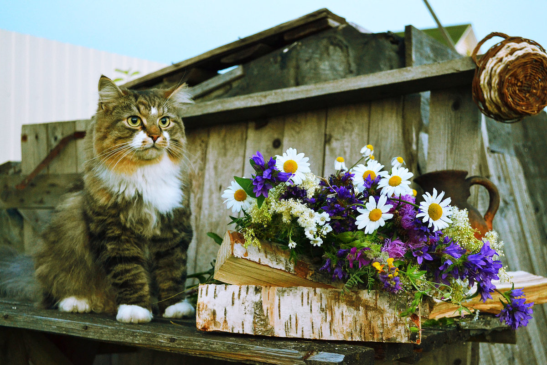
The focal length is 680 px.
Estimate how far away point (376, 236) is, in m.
0.865
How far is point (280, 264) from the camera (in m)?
0.868
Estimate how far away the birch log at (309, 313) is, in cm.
85.4
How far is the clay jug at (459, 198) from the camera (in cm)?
106.9
